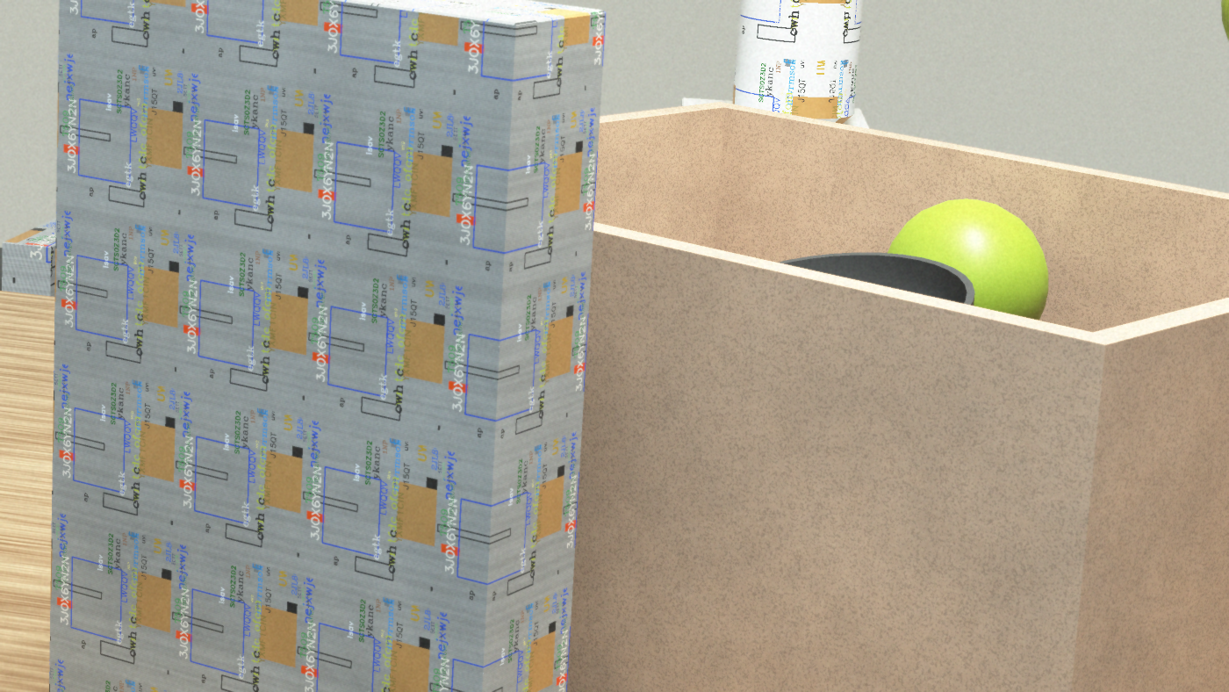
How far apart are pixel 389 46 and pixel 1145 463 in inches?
11.50

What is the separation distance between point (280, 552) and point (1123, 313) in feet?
1.390

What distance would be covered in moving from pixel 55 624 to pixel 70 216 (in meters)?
0.159

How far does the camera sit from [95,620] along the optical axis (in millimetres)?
1105

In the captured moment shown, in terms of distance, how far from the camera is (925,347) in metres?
1.005

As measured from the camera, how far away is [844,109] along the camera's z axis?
170.6 cm

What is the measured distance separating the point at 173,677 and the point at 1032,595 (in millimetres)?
323

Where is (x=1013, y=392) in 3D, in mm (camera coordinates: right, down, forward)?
(134, 15, 984)

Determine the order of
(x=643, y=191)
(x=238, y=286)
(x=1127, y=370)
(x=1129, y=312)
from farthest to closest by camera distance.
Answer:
1. (x=643, y=191)
2. (x=1129, y=312)
3. (x=238, y=286)
4. (x=1127, y=370)

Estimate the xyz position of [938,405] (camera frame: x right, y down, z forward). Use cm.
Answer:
(11.1, 2.0, 100.4)

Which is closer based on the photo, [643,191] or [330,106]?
[330,106]

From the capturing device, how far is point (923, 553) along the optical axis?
3.337 ft

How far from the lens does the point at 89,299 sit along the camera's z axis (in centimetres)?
108.0

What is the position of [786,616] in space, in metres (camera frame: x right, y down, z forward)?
(0.062, 0.098, 1.061)

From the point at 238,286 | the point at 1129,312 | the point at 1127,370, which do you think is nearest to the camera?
the point at 1127,370

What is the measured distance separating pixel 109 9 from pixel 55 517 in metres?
0.196

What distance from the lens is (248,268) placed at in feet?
3.406

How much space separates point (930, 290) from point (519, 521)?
229mm

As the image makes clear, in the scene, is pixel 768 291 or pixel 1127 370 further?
pixel 768 291

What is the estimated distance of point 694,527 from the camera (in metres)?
1.084

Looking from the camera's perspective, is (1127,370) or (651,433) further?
(651,433)

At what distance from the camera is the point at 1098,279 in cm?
129.1

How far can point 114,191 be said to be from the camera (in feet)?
3.493
